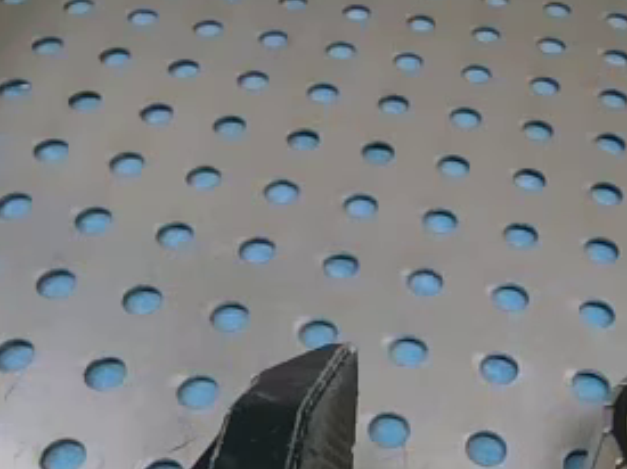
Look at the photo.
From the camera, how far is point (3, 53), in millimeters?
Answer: Roughly 201mm from the viewpoint.
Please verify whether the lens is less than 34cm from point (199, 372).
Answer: yes
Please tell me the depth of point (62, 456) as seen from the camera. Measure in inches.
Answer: 5.4in, roughly.
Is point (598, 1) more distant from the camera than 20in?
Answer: no
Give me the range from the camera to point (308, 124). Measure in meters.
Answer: Somewhere near 0.187m.
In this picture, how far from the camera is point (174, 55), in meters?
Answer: Roughly 0.201m.
